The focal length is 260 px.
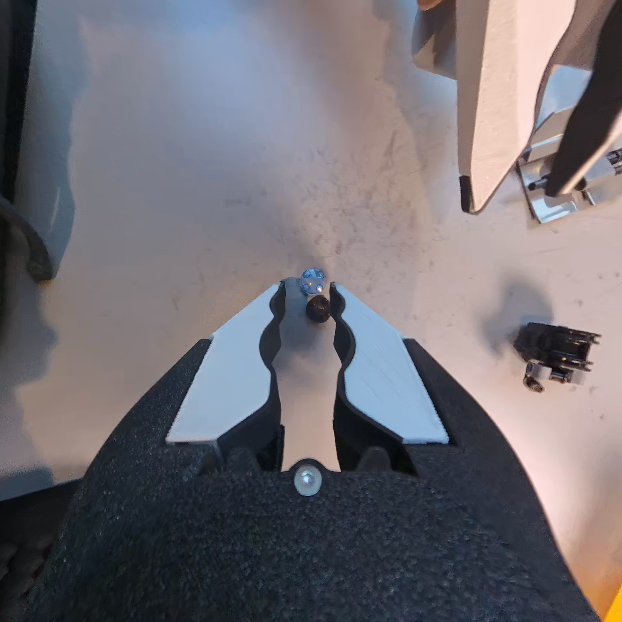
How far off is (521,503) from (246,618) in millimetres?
53

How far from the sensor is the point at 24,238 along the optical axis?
0.515ft

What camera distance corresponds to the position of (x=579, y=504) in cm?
17.1

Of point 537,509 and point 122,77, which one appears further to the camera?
point 122,77

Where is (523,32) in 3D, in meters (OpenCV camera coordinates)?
(0.054, -0.070, 0.066)

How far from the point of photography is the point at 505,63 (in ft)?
0.23

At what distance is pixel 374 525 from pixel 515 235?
0.592ft

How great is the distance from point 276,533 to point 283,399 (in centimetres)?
12.3

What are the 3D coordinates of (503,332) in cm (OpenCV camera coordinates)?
(12.0, 1.4, 16.3)

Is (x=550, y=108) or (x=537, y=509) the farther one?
(x=550, y=108)

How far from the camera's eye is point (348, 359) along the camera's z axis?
3.77 inches

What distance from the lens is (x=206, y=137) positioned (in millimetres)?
154

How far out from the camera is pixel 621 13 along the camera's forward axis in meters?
0.08

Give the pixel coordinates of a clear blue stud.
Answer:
[313,281]

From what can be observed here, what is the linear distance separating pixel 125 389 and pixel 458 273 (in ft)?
0.72

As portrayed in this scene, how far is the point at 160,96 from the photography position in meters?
0.15

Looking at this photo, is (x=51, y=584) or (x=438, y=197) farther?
(x=438, y=197)

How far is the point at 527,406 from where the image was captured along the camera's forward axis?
167 mm
